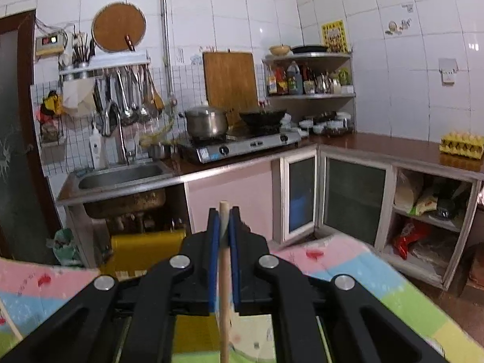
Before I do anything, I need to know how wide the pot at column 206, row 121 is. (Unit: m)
Approximately 0.23 m
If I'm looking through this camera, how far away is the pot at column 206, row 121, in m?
Approximately 1.34 m
